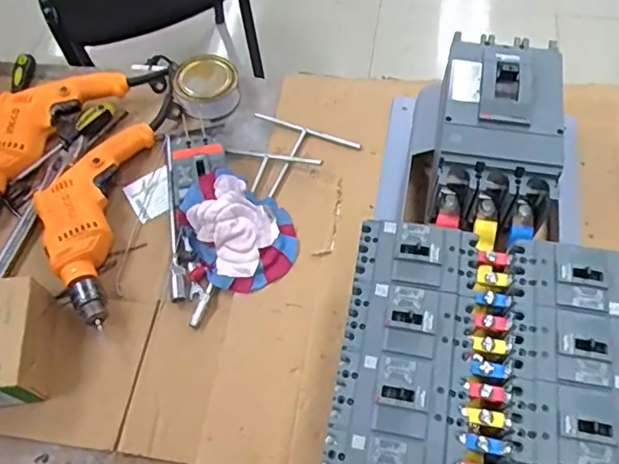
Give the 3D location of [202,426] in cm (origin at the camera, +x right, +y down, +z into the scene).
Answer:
(-13.0, 23.7, 67.0)

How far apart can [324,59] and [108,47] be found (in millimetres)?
774

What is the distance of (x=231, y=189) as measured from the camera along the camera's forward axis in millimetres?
755

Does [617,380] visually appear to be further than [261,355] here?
No

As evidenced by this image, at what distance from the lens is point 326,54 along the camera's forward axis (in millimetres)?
1820

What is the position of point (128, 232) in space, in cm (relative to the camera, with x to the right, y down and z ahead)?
(-26.9, 0.1, 82.1)

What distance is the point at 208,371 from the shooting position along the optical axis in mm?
706

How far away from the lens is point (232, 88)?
0.91 metres

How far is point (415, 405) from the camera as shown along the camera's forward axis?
0.51 meters

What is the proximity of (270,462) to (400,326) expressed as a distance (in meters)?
0.25

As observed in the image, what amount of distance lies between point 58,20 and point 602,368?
148.0cm

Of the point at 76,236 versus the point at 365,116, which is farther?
the point at 365,116

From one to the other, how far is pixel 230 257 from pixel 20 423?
1.117 ft

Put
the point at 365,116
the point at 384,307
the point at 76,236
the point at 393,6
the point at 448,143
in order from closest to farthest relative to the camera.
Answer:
1. the point at 384,307
2. the point at 448,143
3. the point at 76,236
4. the point at 365,116
5. the point at 393,6

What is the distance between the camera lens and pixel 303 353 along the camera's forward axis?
715 mm

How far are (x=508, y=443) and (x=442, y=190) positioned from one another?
31.7cm

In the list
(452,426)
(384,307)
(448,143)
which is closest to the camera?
(452,426)

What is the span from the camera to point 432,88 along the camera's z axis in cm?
88.1

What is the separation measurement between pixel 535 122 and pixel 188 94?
0.52 metres

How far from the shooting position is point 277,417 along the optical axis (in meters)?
0.67

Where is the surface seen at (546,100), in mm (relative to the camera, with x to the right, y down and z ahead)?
(291, -162, 676)

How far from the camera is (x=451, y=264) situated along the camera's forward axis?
22.71 inches

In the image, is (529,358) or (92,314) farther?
(92,314)
